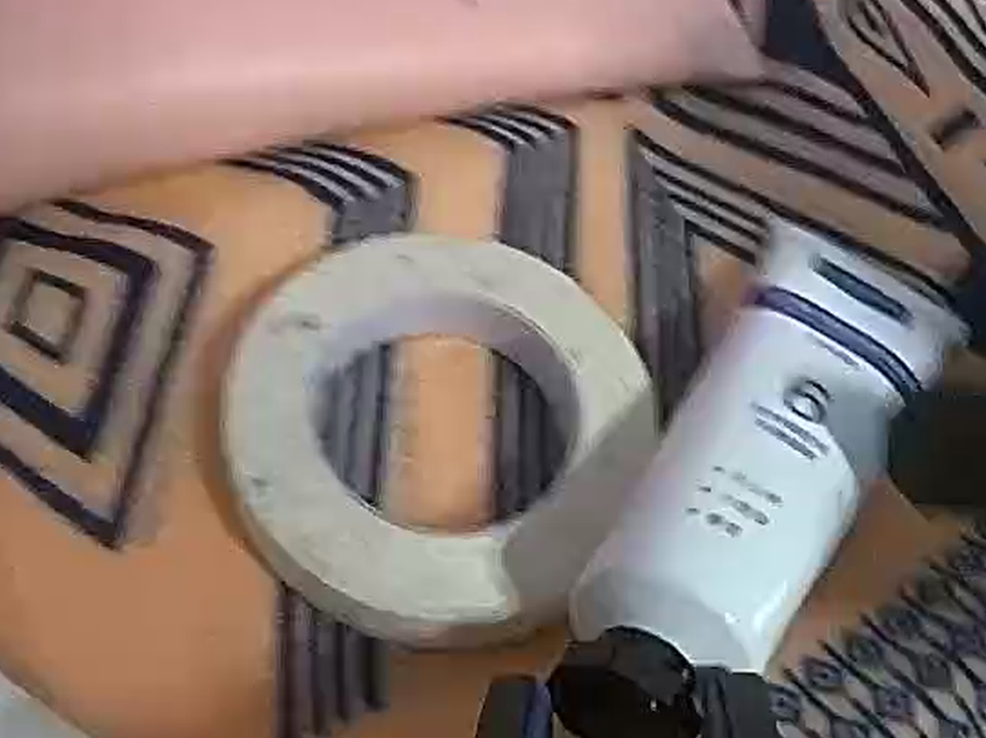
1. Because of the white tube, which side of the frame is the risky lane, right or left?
right
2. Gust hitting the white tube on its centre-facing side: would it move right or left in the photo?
right
